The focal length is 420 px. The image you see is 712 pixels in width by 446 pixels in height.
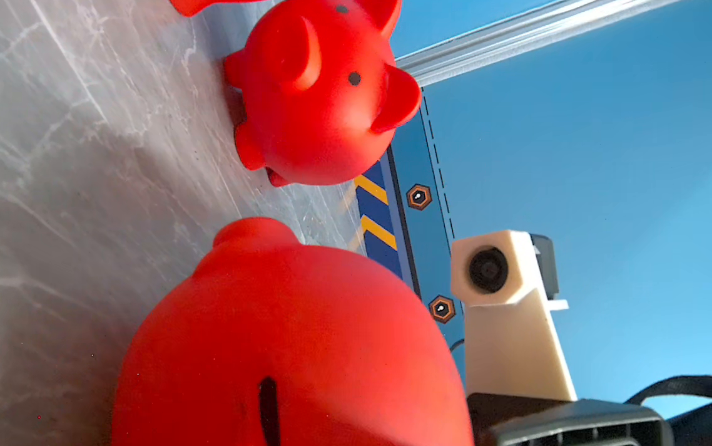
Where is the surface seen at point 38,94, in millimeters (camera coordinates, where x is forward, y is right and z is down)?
(117, -94, -36)

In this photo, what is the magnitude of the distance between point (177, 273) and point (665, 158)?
821 millimetres

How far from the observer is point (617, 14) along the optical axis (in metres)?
0.801

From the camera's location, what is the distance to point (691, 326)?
2.344 ft

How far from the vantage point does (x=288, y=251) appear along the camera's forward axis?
9.9 cm

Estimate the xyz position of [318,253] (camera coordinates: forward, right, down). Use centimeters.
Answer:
(9.9, -1.0, 0.7)

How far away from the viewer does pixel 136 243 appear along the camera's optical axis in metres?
0.144

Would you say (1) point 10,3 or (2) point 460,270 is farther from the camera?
(2) point 460,270

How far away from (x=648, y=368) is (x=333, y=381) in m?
0.807

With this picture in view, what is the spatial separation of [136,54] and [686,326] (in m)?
0.836

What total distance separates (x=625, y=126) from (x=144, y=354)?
2.812ft

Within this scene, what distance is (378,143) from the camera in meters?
0.265

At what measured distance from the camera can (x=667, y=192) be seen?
75.1 centimetres

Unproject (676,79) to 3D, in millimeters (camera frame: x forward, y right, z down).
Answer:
(774, 499, -204)

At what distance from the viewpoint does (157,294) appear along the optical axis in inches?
5.92

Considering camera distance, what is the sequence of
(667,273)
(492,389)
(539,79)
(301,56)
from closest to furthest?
(492,389) < (301,56) < (667,273) < (539,79)

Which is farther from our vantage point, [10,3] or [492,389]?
[492,389]

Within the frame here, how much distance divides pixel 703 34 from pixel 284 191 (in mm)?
775

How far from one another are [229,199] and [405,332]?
0.550 ft

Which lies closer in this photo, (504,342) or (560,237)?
(504,342)

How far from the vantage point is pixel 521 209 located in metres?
0.783

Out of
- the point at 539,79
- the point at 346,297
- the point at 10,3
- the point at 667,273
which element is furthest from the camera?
the point at 539,79

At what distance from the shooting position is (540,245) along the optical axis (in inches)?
8.53
